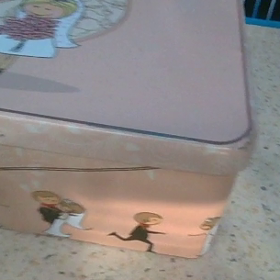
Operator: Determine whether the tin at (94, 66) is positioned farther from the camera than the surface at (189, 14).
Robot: no
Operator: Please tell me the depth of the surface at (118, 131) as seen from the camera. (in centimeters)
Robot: 13.3 centimeters from the camera.
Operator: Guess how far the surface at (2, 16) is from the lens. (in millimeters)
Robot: Looks like 191 millimeters.
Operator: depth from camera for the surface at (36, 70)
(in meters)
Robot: 0.157 meters.
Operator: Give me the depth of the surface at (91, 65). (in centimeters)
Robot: It's roughly 16.3 centimeters from the lens.
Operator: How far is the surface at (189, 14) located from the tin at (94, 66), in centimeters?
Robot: About 7.9 centimeters.
